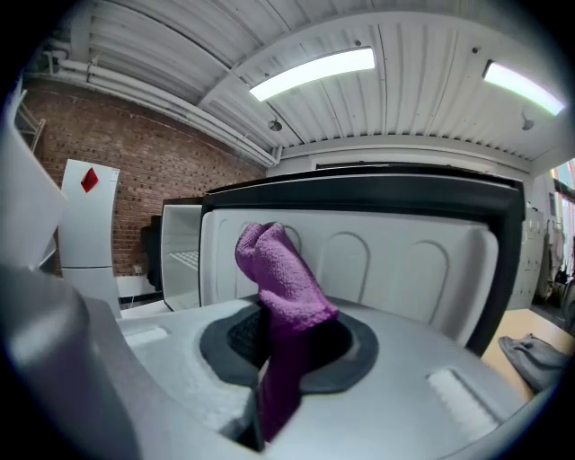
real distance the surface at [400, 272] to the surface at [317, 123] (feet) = 8.0
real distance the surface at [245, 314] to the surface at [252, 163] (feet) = 9.8
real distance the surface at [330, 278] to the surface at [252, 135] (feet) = 9.2
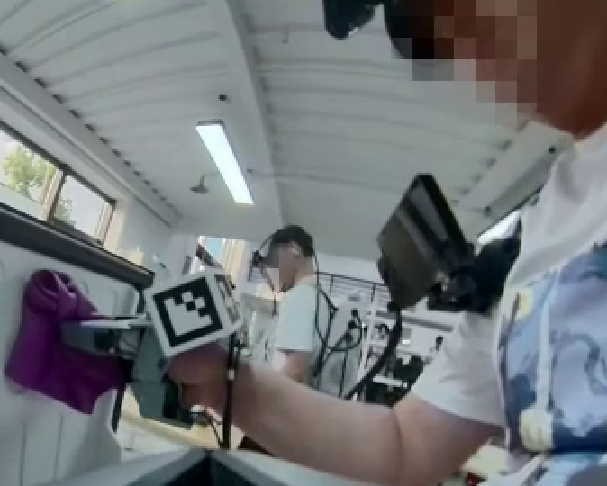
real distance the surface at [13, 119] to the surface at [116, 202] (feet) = 5.8
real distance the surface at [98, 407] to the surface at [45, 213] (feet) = 10.2
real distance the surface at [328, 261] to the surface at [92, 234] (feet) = 11.2
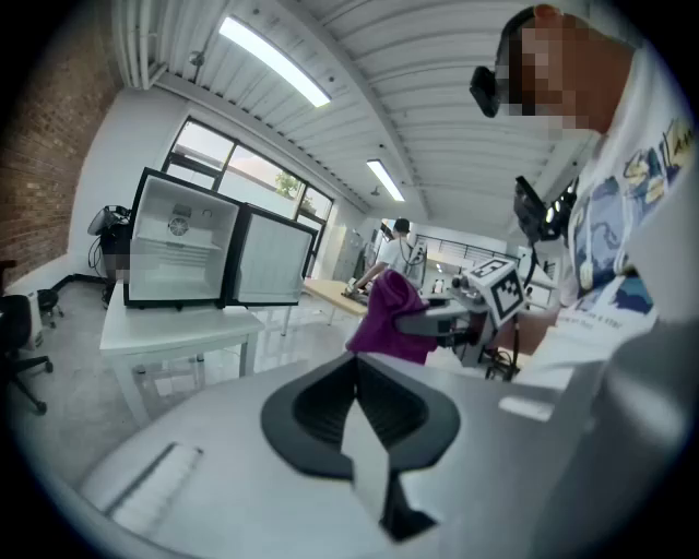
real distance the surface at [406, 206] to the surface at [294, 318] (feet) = 11.7
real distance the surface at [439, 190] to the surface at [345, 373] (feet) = 11.0
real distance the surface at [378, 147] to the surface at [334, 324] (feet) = 9.3
